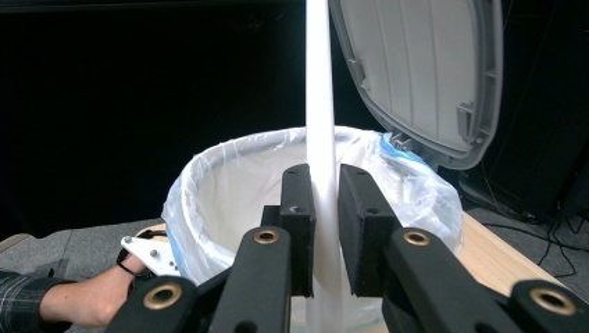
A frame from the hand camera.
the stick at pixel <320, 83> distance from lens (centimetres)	13
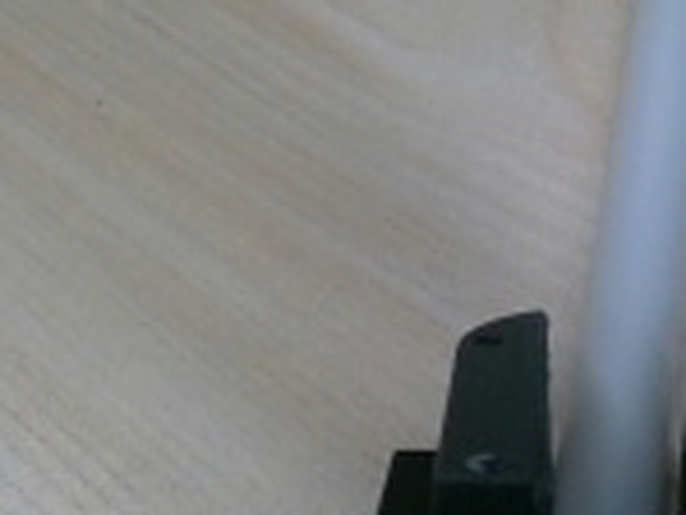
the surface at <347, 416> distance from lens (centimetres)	12
